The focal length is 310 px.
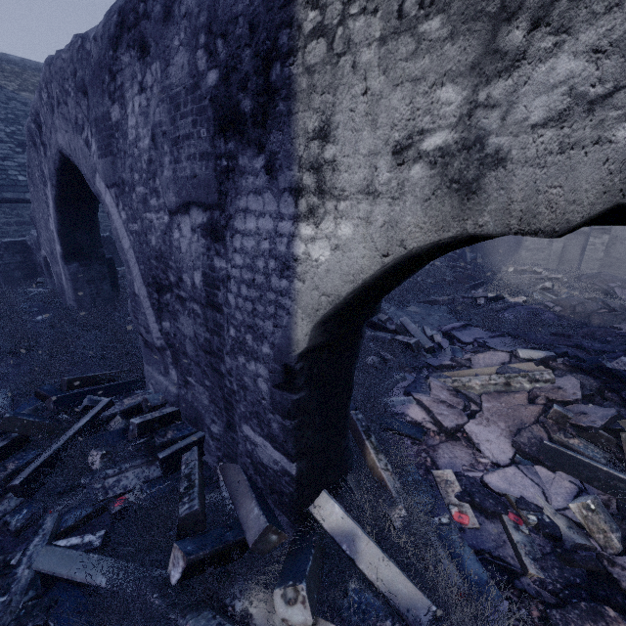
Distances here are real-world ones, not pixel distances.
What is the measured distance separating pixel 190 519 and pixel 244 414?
2.91 feet

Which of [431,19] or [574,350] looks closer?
[431,19]

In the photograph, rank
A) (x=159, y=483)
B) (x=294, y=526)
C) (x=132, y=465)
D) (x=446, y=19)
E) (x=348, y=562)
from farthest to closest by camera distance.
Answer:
1. (x=132, y=465)
2. (x=159, y=483)
3. (x=294, y=526)
4. (x=348, y=562)
5. (x=446, y=19)

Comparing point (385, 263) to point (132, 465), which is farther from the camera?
point (132, 465)

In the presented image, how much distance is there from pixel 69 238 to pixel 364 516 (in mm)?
8214

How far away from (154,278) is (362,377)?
3193 mm

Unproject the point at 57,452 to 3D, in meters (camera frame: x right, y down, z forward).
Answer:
(-2.71, 1.48, 3.31)

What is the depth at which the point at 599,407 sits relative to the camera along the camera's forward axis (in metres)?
3.99

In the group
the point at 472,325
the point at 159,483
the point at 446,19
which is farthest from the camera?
the point at 472,325

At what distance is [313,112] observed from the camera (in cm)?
157

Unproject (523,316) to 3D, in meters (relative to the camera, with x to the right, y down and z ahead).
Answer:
(5.32, 0.09, 7.91)

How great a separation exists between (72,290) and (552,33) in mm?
9171

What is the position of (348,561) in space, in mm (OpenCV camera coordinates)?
(293, 2041, 2566)

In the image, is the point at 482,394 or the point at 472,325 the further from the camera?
the point at 472,325

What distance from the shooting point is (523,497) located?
3.31 metres

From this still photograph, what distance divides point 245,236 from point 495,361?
5094 mm

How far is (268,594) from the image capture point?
7.36 ft

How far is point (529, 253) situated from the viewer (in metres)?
16.2

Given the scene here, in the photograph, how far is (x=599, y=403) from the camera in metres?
4.25

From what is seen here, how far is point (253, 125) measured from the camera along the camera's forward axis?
187 centimetres

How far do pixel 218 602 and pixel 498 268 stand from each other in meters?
14.9

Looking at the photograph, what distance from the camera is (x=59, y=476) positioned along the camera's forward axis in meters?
3.27

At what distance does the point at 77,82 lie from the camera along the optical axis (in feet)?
12.2
